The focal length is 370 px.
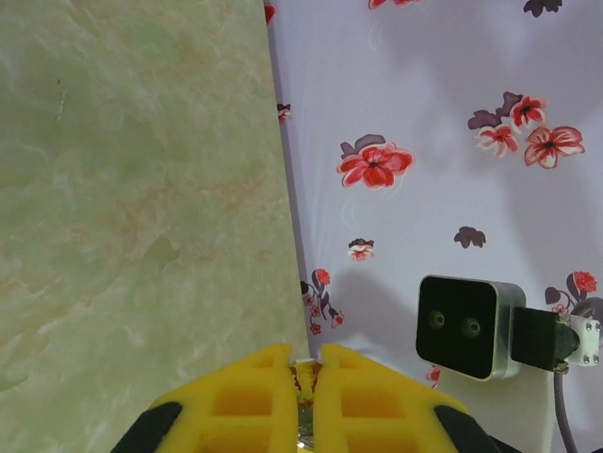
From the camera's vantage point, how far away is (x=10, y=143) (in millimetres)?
236

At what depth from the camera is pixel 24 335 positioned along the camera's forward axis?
0.230 metres

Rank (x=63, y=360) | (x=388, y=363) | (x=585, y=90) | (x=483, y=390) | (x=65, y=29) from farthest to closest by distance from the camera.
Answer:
(x=388, y=363) > (x=585, y=90) > (x=65, y=29) > (x=63, y=360) > (x=483, y=390)

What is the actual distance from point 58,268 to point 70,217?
3.8 centimetres

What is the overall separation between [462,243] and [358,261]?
16.2cm

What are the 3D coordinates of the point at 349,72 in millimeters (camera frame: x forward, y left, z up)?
(596, -77, 248)

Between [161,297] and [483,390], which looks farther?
[161,297]

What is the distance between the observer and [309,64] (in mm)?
621

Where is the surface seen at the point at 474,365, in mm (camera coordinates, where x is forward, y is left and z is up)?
(160, -75, -61)

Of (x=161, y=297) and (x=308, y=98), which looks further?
(x=308, y=98)

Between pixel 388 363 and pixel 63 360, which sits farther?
pixel 388 363

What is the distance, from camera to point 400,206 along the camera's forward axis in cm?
58.1

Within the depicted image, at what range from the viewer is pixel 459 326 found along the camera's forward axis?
6.65 inches

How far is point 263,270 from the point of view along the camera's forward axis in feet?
1.646

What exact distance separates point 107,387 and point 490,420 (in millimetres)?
260

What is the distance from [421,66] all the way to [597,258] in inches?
14.15

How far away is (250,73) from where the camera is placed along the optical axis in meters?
0.533

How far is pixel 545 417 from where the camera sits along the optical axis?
15.4cm

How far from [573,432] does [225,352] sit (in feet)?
1.637

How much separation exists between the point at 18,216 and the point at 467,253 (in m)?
0.534

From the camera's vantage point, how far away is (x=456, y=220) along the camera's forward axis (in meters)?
0.551

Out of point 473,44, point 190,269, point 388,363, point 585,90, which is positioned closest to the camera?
point 190,269

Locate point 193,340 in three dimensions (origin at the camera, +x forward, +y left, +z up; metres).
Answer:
(0.366, 0.107, -0.113)
